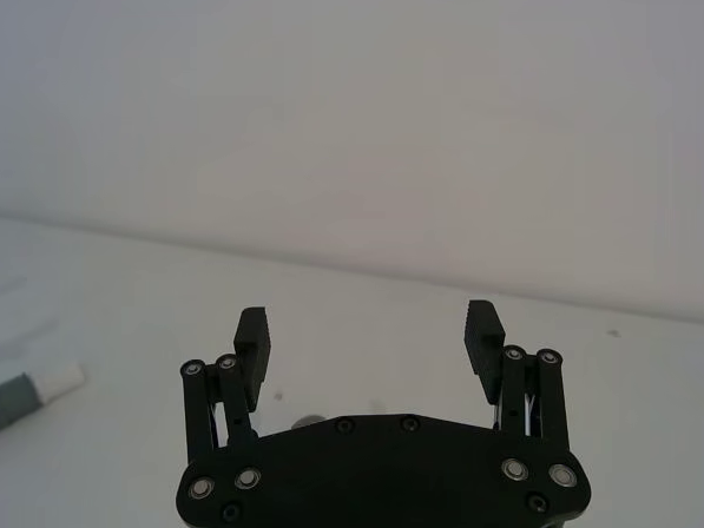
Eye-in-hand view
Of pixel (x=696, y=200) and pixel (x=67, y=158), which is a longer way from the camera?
Pixel (x=67, y=158) is deeper.

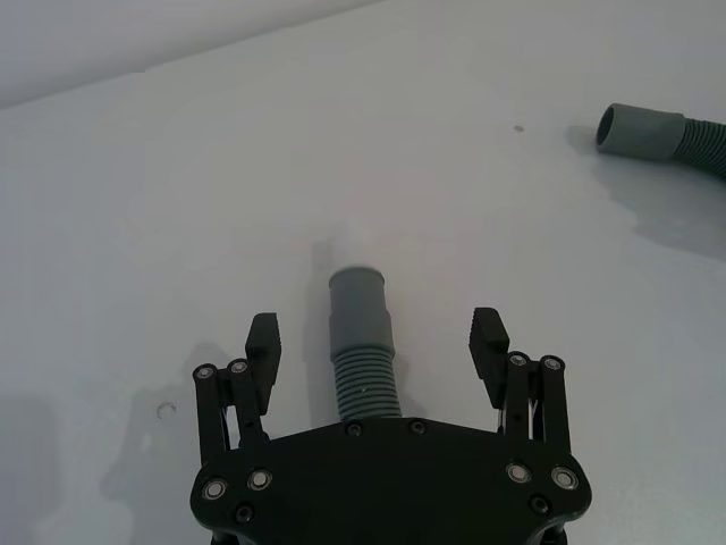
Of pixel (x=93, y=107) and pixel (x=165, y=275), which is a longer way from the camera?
Pixel (x=93, y=107) is deeper.

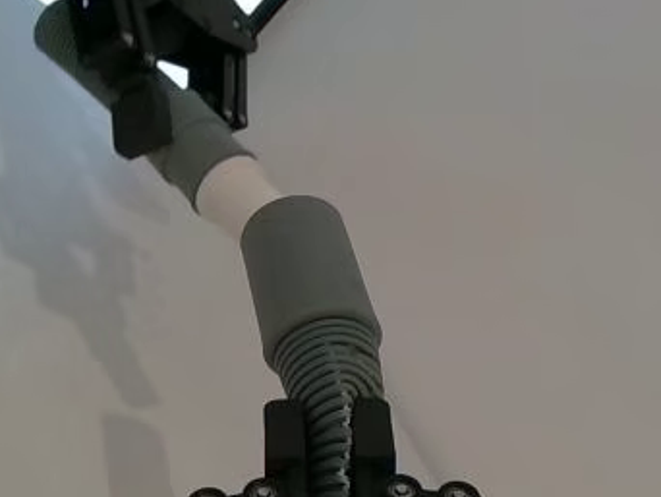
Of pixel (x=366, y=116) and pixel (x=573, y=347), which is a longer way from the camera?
Pixel (x=366, y=116) is deeper.

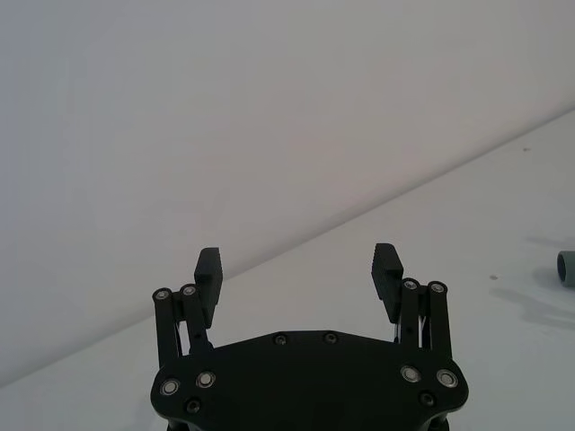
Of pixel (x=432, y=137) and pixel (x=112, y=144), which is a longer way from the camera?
Pixel (x=432, y=137) is deeper.

